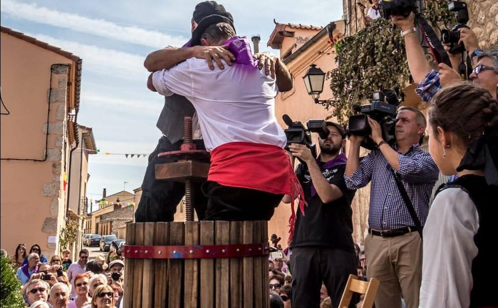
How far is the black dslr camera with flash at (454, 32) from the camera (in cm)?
362.3
